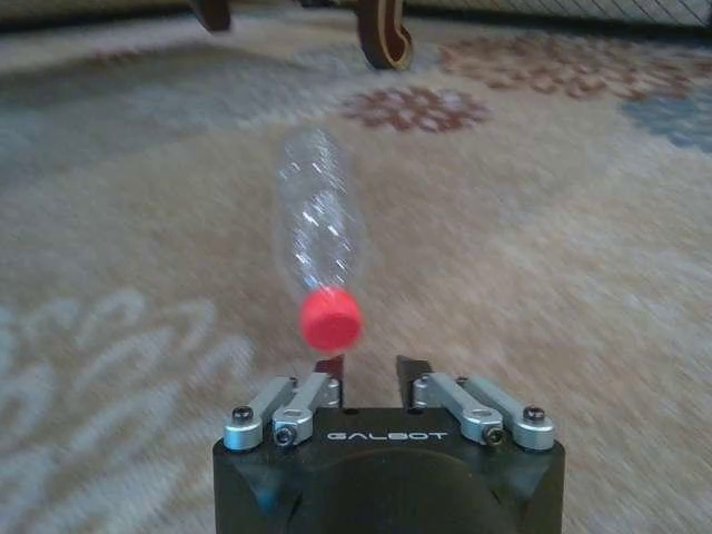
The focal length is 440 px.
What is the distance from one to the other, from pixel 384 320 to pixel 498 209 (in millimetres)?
174

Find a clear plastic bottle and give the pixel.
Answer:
(314, 228)

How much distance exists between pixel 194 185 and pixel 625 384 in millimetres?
397

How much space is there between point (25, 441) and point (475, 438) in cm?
21.8

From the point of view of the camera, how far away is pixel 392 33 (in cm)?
76.8

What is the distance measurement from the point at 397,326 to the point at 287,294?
0.080m

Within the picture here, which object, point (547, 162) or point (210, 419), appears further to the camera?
point (547, 162)

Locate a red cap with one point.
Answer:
[330, 318]

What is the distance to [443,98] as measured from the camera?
648 mm

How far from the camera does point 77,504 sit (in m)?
0.186

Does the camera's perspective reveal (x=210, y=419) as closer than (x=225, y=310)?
Yes

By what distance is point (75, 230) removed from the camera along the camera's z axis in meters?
0.374

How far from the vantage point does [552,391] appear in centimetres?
22.6

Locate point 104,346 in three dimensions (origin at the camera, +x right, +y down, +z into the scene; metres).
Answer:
(-0.150, 0.046, 0.263)

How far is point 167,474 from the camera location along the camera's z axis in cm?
19.5

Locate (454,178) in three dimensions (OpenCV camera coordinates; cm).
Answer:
(10.2, -9.1, 43.1)

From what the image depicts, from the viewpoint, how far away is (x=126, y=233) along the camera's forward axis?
368 mm

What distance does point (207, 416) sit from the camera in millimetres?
219

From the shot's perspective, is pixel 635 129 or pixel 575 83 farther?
pixel 575 83
